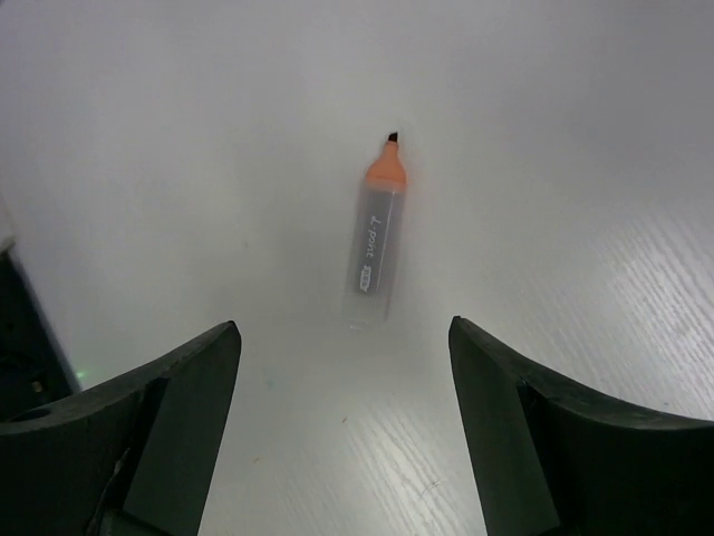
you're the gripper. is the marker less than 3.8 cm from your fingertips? no
